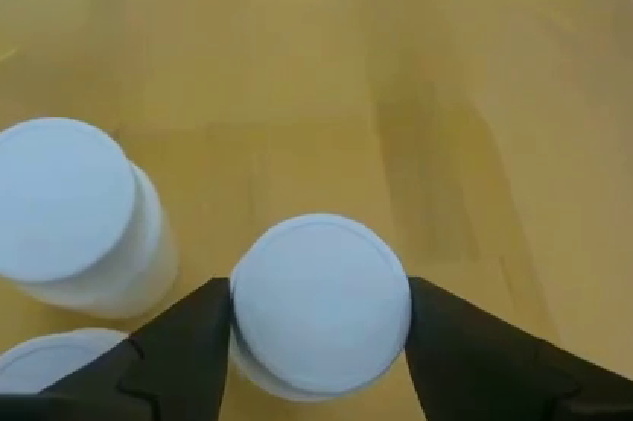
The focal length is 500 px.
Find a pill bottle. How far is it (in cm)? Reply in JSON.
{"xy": [320, 304], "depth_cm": 9.7}
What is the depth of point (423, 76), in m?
0.182
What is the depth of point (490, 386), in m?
0.071
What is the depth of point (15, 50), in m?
0.131
